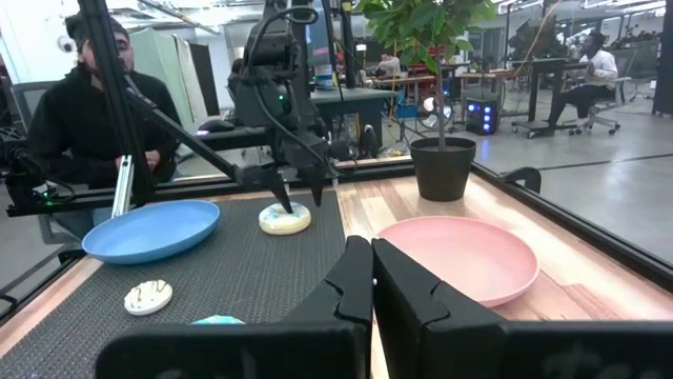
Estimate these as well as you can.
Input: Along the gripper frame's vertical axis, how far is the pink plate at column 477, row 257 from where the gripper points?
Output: 0.170 m down
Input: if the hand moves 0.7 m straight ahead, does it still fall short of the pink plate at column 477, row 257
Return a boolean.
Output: false
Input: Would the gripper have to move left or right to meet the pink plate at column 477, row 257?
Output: right
